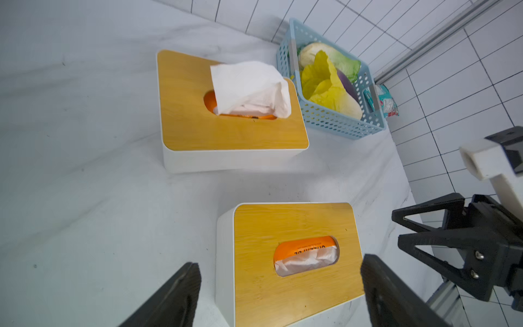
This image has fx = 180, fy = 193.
Would you say the light blue basket located at (322, 118) or the white tissue paper located at (251, 87) is farther from the camera?
The light blue basket

need distance the light blue basket located at (322, 118) to the white tissue paper located at (251, 87)
Roughly is fine. Spell it out.
Ten inches

5 inches of clearance, enough for the white tissue paper located at (251, 87)?
Yep

